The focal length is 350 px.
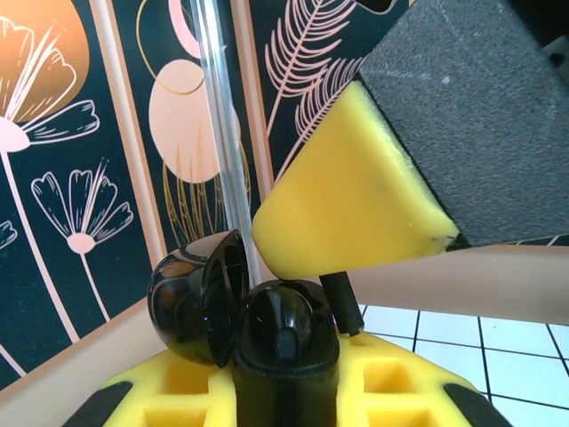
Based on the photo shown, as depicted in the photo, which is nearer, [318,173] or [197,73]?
[318,173]

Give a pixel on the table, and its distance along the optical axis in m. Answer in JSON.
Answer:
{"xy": [462, 356], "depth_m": 0.535}

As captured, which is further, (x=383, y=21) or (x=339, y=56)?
(x=339, y=56)

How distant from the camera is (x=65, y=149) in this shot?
493 mm

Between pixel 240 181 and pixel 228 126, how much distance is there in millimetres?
128

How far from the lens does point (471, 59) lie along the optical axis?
0.202ft

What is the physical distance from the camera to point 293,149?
76.8cm

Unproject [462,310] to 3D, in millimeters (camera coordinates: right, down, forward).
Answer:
(363, 192, 704)

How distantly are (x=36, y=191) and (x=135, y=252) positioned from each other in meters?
0.186

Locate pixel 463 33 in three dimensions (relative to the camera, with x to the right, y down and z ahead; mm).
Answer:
(32, -32, 62)

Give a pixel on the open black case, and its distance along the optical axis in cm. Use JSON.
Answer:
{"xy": [280, 342], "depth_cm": 6.1}

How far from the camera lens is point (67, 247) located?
49.5 centimetres

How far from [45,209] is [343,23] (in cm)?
58.7

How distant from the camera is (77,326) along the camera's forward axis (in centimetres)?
50.7

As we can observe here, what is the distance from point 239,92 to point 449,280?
1.952 ft

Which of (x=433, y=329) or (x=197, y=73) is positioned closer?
(x=433, y=329)

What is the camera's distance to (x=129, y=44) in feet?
1.938

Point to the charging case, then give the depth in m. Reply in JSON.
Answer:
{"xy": [240, 325], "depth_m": 0.070}

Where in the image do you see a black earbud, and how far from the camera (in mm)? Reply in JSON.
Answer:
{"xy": [342, 302], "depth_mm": 82}

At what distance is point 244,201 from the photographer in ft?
2.768

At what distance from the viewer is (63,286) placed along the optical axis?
489 mm

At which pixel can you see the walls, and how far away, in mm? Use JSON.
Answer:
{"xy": [53, 178], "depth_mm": 477}
